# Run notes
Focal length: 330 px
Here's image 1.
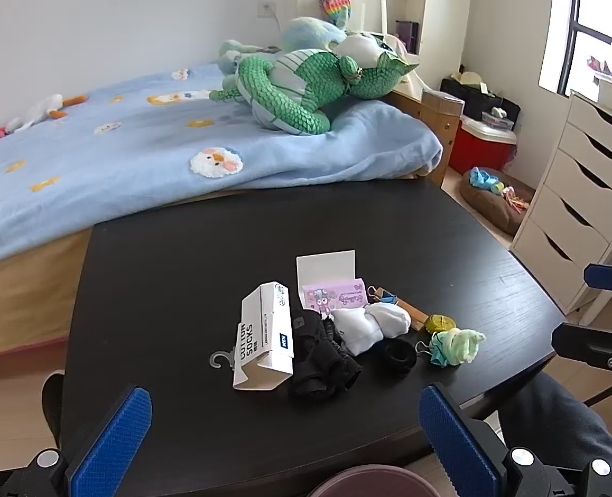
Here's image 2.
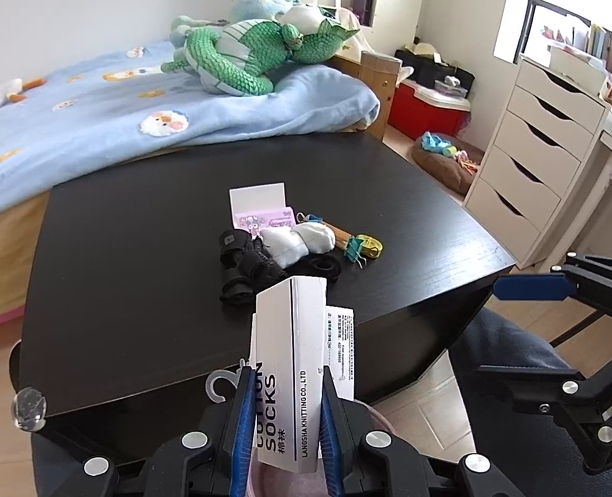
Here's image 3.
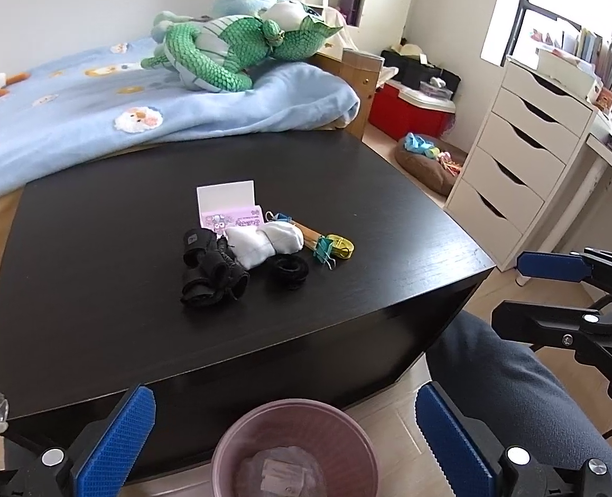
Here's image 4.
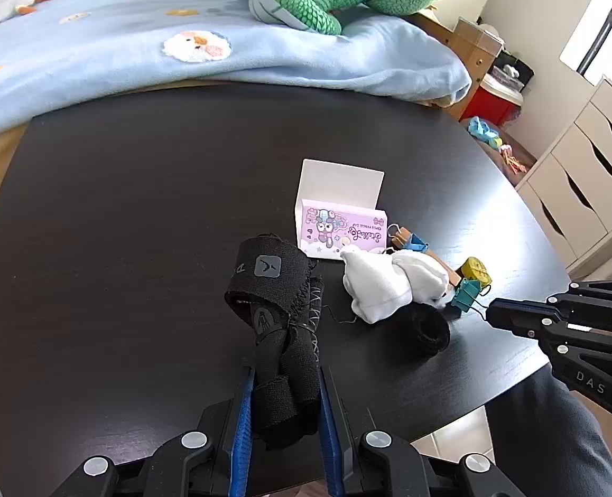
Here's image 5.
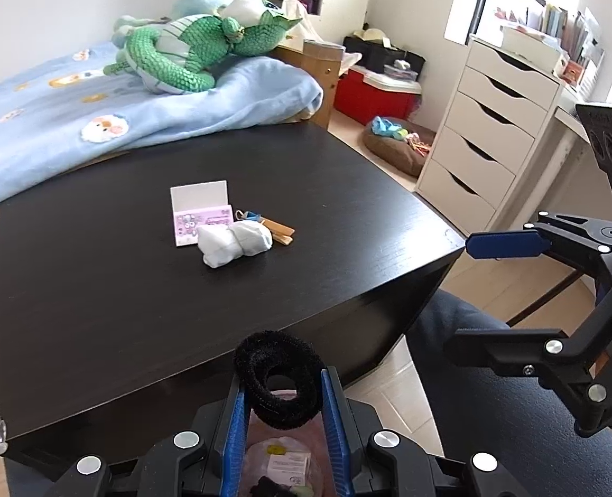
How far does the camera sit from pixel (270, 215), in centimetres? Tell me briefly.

37.9 cm or so.

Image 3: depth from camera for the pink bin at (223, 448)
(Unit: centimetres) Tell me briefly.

The depth is 31.9 cm.

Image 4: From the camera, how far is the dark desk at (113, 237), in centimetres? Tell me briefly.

It's roughly 19.3 cm from the lens.

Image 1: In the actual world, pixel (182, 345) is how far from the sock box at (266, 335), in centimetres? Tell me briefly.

About 10.3 cm.

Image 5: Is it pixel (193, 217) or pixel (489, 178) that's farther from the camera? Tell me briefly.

Pixel (489, 178) is the more distant one.

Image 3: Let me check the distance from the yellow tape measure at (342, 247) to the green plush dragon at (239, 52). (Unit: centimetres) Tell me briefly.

Just about 49.0 cm.

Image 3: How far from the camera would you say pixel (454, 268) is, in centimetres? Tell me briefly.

Approximately 36.3 cm.

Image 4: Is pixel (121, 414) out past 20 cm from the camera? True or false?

False.

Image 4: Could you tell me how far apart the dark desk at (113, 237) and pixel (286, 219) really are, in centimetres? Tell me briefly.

Straight line: 12.3 cm.

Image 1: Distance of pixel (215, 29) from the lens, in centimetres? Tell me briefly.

About 120.9 cm.

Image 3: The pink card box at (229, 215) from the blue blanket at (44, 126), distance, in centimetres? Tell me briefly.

Straight line: 48.8 cm.

